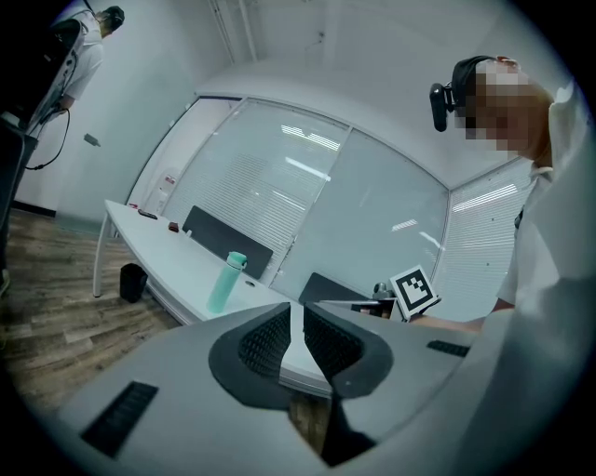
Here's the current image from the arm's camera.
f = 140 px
- How far away does point 375,209 sit from the point where this was shot?
- It's about 107.4 centimetres away.
- Check whether the distance from the camera to point 310,246 is below 40 centimetres. (yes/no)
- no
- What's the camera depth reading for point 380,278?
- The depth is 100.5 centimetres.
- depth of point 372,143
- Approximately 116.2 centimetres.
